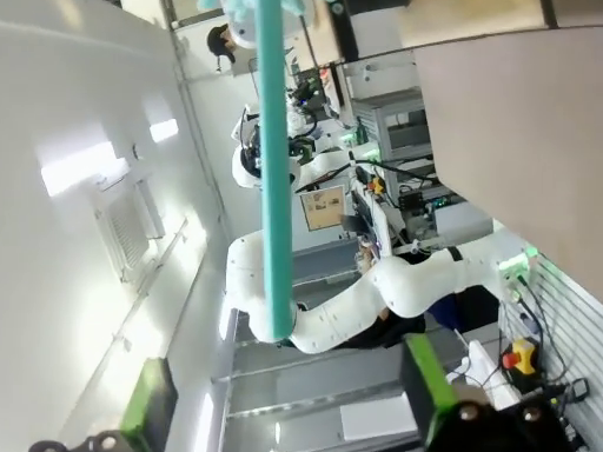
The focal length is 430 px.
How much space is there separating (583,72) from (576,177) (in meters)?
0.167

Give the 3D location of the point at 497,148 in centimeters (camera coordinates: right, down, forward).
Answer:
(40.2, -15.5, 80.5)

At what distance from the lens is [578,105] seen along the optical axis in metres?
0.509

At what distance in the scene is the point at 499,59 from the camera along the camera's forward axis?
66.8 centimetres

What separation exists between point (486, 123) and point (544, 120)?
0.698 ft

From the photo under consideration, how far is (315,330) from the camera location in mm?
1138

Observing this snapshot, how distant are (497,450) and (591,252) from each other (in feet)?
2.082

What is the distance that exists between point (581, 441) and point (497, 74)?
29.97 inches

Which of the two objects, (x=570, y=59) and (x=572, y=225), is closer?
(x=570, y=59)

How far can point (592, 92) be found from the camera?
0.469 meters

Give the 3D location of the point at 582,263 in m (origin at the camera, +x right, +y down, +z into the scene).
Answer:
(0.469, 0.060, 0.605)

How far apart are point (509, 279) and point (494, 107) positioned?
43.4cm

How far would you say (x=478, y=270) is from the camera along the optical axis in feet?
3.296

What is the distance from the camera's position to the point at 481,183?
3.068 ft

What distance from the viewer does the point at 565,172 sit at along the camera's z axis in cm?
59.2

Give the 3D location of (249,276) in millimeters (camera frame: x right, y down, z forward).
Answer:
(-135, 130, 1103)

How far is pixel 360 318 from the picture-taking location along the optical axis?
1149mm

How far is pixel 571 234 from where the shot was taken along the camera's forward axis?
0.616 meters

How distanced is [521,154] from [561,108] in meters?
0.166

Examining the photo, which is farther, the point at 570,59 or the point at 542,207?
the point at 542,207
